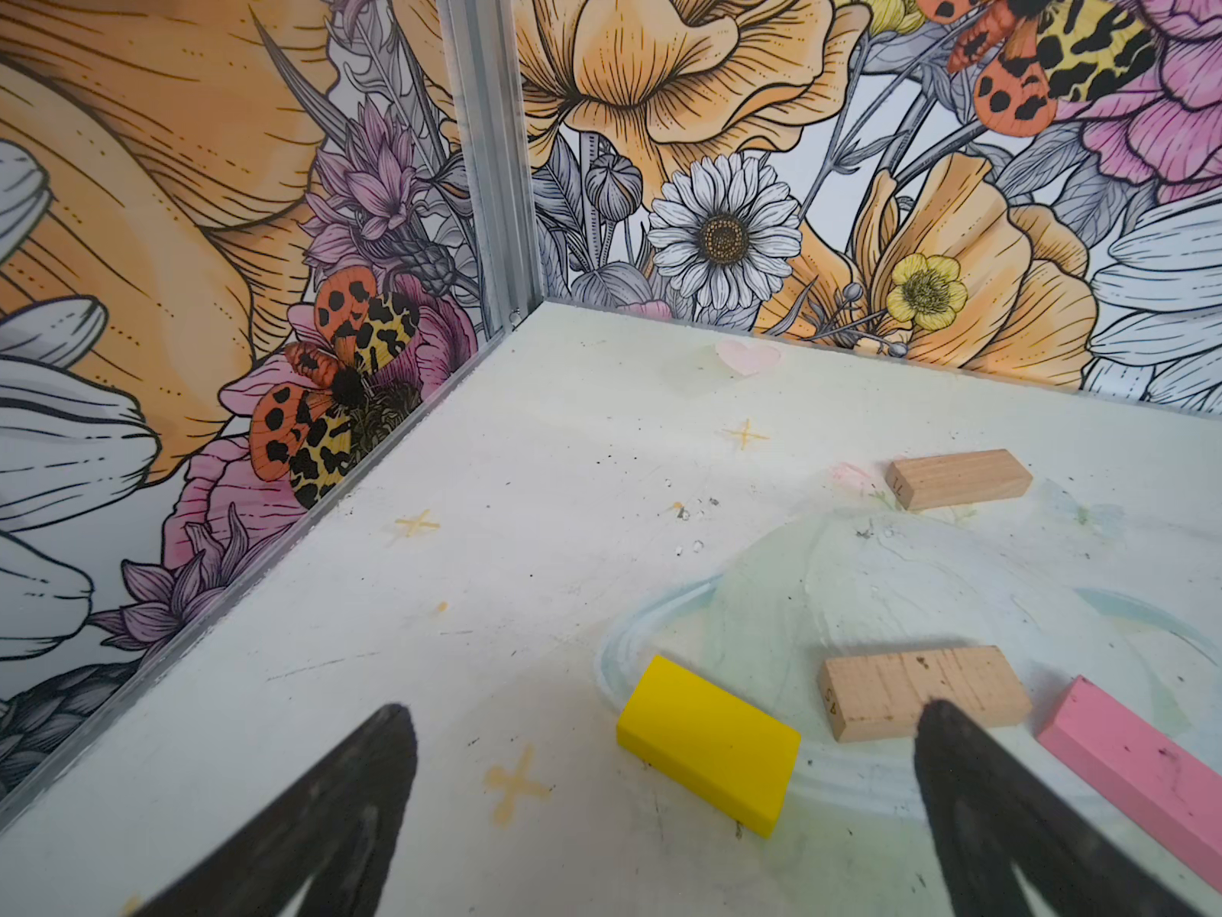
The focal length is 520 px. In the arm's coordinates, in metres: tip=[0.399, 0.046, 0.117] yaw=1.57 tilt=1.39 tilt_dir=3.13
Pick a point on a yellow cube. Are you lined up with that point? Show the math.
Yellow cube: pixel (699, 733)
Going straight down, the gripper lands at: (650, 913)
Gap right in the image ≈ 0.016 m
Gap up in the image ≈ 0.042 m
Image right, in the arm's axes = (cos(yaw), sin(yaw)) = (cos(1.57), sin(1.57)) = (0.001, 1.000)
Image up, in the arm's axes = (-sin(yaw), cos(yaw)) = (-1.000, 0.001)
Move = gap right × image right + gap up × image up = 0.016 × (0.001, 1.000) + 0.042 × (-1.000, 0.001) = (-0.042, 0.016) m
Goal = tip + move = (0.399, 0.046) + (-0.042, 0.016) = (0.357, 0.062) m
Length of the move = √((-0.042)² + 0.016²) = 0.045 m
Lined up (within 0.02 m)? 0.045 ≥ 0.02, so no
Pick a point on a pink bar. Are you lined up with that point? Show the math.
Pink bar: pixel (1208, 823)
Going straight down, the gripper lands at: (650, 913)
Gap right in the image ≈ 0.182 m
Gap up in the image ≈ 0.017 m
Image right, in the arm's axes = (cos(yaw), sin(yaw)) = (cos(1.57), sin(1.57)) = (0.001, 1.000)
Image up, in the arm's axes = (-sin(yaw), cos(yaw)) = (-1.000, 0.001)
Move = gap right × image right + gap up × image up = 0.182 × (0.001, 1.000) + 0.017 × (-1.000, 0.001) = (-0.017, 0.182) m
Goal = tip + move = (0.399, 0.046) + (-0.017, 0.182) = (0.382, 0.228) m
Length of the move = √((-0.017)² + 0.182²) = 0.183 m
Lined up (within 0.02 m)? 0.183 ≥ 0.02, so no
